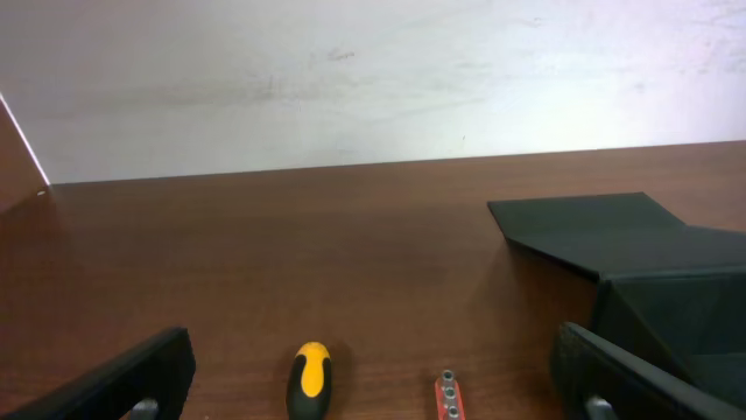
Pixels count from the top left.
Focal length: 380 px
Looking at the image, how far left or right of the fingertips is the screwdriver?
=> Should be 41 mm to the left.
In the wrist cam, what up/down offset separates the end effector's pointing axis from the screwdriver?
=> Move 136 mm down.
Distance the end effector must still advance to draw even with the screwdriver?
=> Approx. 99 mm.
